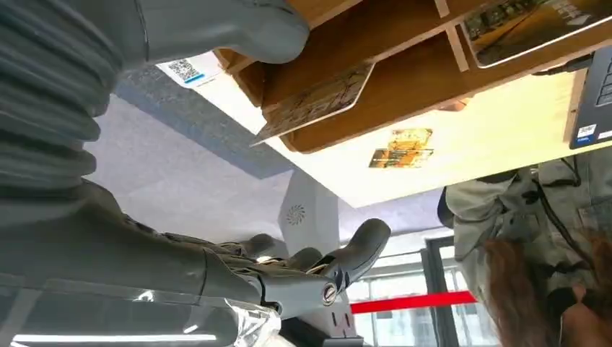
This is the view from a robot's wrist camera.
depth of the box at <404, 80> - 16.2 centimeters
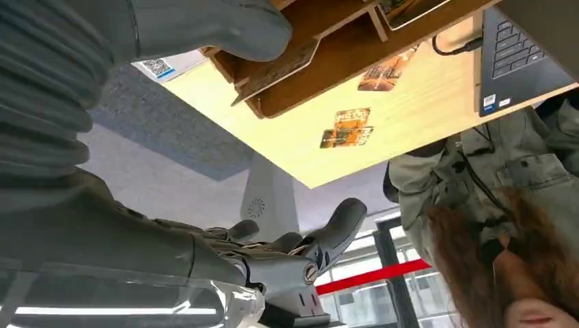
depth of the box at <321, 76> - 20.5 centimeters
